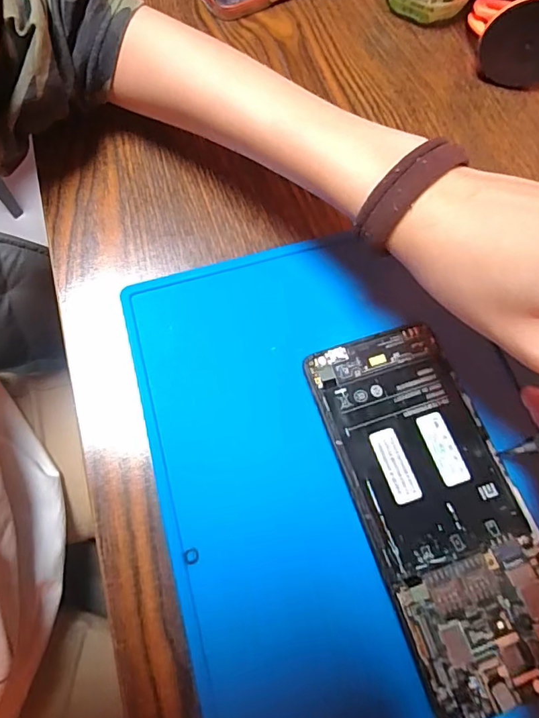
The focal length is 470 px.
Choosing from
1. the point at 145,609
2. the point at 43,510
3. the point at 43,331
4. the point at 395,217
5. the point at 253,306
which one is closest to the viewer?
the point at 395,217

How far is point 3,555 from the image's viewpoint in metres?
0.383

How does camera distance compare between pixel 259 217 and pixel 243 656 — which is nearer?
pixel 243 656

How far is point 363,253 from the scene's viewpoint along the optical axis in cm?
27.5

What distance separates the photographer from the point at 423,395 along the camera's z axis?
26.5 centimetres

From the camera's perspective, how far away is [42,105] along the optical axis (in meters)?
0.210

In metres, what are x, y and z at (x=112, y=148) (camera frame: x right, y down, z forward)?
(-0.103, -0.139, 0.273)

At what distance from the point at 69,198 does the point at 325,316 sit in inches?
6.68

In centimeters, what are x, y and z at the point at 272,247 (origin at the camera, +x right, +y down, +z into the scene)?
(0.1, -7.0, 27.3)

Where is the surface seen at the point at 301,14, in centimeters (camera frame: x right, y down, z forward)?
(2.6, -26.4, 31.0)

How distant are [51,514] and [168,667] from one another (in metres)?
0.265

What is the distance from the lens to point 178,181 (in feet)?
0.901

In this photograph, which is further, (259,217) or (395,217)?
(259,217)

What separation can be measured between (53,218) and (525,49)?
0.328 m

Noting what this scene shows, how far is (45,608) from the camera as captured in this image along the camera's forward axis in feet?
1.456

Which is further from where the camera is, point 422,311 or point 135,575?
point 422,311

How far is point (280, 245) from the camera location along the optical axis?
0.895ft

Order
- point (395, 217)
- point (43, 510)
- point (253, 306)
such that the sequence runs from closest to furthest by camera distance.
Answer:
point (395, 217)
point (253, 306)
point (43, 510)

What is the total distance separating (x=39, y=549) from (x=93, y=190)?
1.077ft

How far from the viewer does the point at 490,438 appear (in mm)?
266

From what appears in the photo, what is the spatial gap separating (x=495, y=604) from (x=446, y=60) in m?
0.320

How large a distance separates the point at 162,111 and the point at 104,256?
0.297ft

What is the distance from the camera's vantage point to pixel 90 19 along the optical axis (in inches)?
7.94
